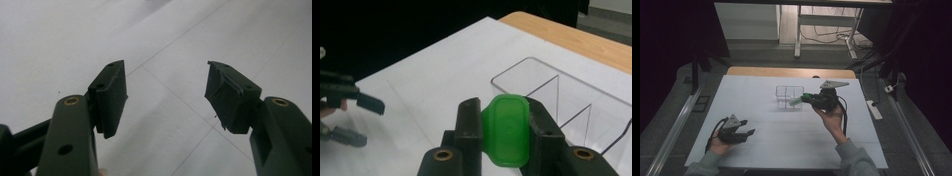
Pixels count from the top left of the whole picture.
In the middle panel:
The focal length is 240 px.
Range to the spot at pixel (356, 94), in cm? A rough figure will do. 33
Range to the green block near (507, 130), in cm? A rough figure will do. 9
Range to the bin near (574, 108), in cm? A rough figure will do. 25
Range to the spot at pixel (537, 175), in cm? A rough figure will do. 8
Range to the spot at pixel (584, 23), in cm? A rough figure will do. 204
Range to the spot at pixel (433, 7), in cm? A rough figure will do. 96
